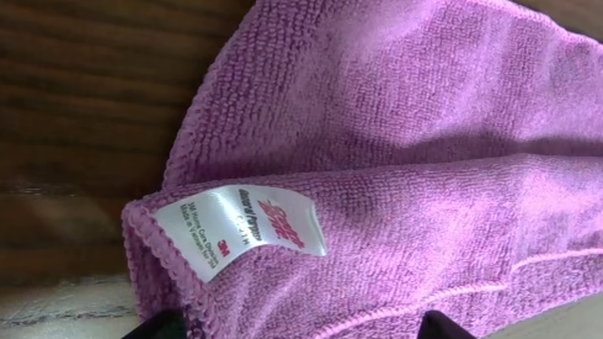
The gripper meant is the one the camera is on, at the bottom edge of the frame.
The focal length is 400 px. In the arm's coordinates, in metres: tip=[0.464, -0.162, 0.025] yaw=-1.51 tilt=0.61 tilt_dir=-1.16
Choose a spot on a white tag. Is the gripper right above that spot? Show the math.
White tag: pixel (234, 218)
Where the gripper would land: (261, 299)
Offset right in the image ≈ -0.009 m
Offset up in the image ≈ 0.025 m
Image right, in the arm's axes = (cos(yaw), sin(yaw)) = (cos(-1.51), sin(-1.51)) = (0.061, -0.998)
Image up, in the arm's axes = (-sin(yaw), cos(yaw)) = (0.998, 0.061)
Move = offset right · image right + offset up · image up = -0.009 · (0.061, -0.998) + 0.025 · (0.998, 0.061) = (0.024, 0.011) m
Goal = tip + move = (0.464, -0.162) + (0.024, 0.011) = (0.488, -0.151) m
Length of the move = √(0.024² + 0.011²) = 0.026 m
Lined up (within 0.02 m)? 0.026 ≥ 0.02, so no
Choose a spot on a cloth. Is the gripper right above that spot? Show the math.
Cloth: pixel (403, 99)
Where the gripper would land: (261, 299)
Offset right in the image ≈ 0.057 m
Offset up in the image ≈ 0.052 m
Image right, in the arm's axes = (cos(yaw), sin(yaw)) = (cos(-1.51), sin(-1.51)) = (0.061, -0.998)
Image up, in the arm's axes = (-sin(yaw), cos(yaw)) = (0.998, 0.061)
Move = offset right · image right + offset up · image up = 0.057 · (0.061, -0.998) + 0.052 · (0.998, 0.061) = (0.055, -0.054) m
Goal = tip + move = (0.464, -0.162) + (0.055, -0.054) = (0.519, -0.216) m
Length of the move = √(0.055² + (-0.054)²) = 0.077 m
Lined up (within 0.02 m)? 0.077 ≥ 0.02, so no
